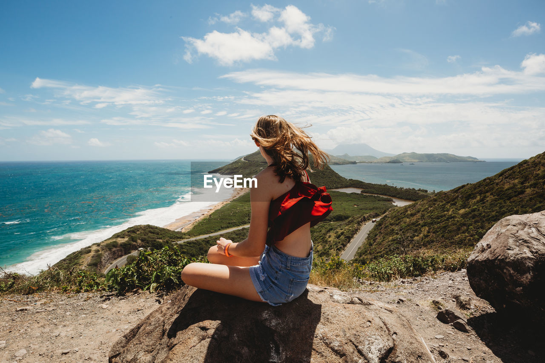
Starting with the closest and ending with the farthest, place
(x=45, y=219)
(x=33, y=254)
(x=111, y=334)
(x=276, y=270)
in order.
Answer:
(x=276, y=270) < (x=111, y=334) < (x=33, y=254) < (x=45, y=219)

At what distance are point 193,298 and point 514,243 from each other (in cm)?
418

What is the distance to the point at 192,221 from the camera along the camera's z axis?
59.3 m

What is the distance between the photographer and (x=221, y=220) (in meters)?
58.3

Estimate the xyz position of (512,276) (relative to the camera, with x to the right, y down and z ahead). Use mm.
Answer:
(3104, 1232, 3232)

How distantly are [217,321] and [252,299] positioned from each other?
395mm

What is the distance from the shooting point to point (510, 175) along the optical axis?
2569 centimetres

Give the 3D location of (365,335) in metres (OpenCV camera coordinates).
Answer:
(0.92, 1.52, 2.46)

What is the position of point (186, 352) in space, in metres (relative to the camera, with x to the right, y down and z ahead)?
(-0.75, 1.50, 2.19)

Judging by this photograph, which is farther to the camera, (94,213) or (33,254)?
(94,213)

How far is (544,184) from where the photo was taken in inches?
806

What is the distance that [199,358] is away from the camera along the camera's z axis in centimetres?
213

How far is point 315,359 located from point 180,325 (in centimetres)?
135

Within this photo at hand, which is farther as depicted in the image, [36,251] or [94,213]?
[94,213]

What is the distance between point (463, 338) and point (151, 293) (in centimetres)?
525

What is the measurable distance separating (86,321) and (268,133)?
443 cm

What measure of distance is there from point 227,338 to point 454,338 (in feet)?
10.8

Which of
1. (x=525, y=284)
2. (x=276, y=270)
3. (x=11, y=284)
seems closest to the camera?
(x=276, y=270)

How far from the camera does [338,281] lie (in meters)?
5.64

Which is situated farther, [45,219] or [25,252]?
[45,219]

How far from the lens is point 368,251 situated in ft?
84.5

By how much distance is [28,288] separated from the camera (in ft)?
17.2

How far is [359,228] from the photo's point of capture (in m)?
40.2
